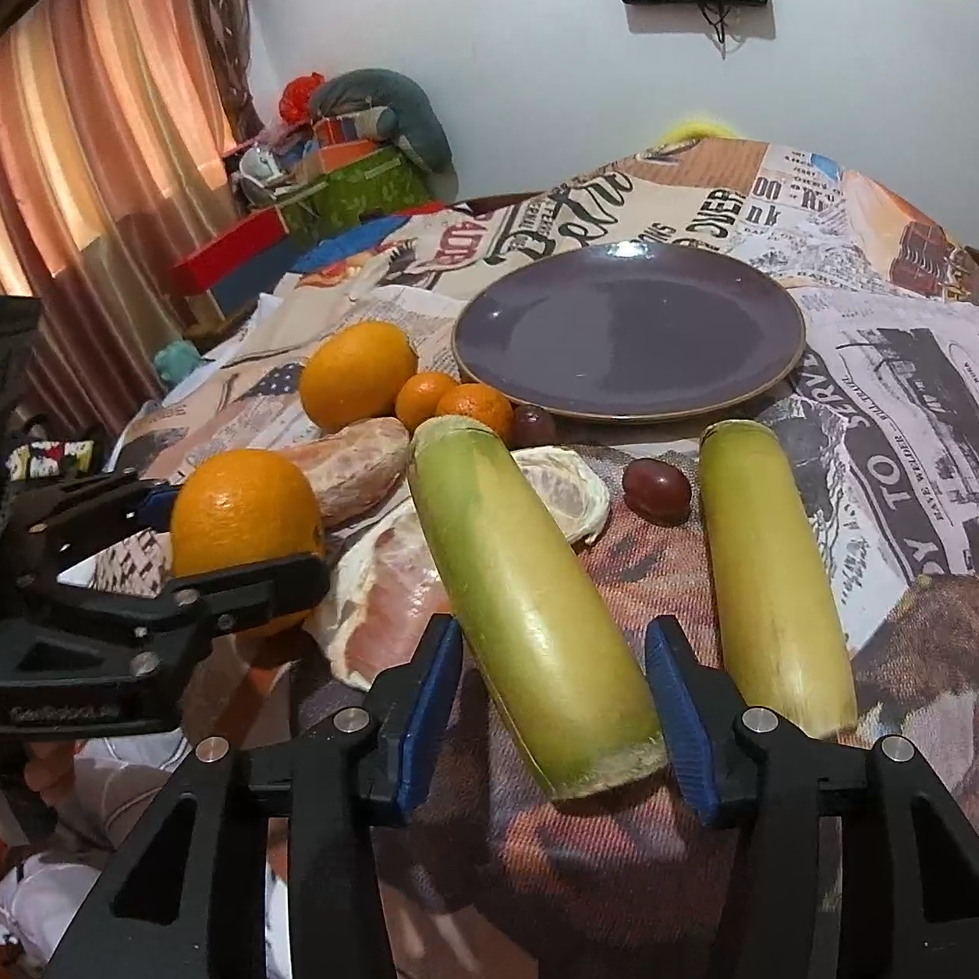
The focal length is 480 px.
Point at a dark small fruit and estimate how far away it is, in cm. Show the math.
Location: (658, 489)
Endpoints: (624, 492), (691, 492)
Span in pixels = 691 - 624 = 67 px
Real span ≈ 2.4 cm
Distance = focal length × real span / span in pixels = 480 × 2.4 / 67 = 17.2 cm
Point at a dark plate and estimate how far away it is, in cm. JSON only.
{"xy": [632, 331], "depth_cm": 25.3}
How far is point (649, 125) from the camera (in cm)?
108.0
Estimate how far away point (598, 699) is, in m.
0.09
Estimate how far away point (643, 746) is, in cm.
9.1
